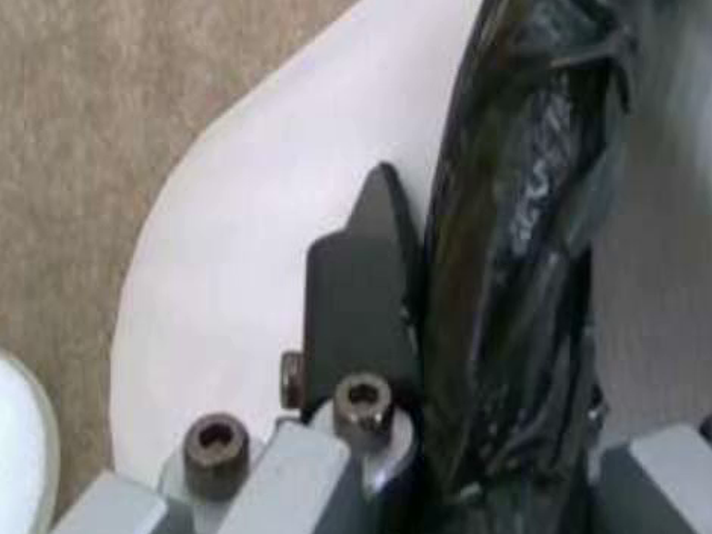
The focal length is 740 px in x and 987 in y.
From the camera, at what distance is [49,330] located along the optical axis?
428 millimetres

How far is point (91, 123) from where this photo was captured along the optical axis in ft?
1.573

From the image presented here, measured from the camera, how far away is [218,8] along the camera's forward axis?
1.877 ft

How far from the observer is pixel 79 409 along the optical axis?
426mm

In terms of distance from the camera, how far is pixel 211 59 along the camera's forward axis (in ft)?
1.818

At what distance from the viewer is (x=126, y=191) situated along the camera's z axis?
48.2 cm

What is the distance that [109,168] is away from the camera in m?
0.479

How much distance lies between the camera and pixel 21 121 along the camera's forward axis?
45.1 centimetres
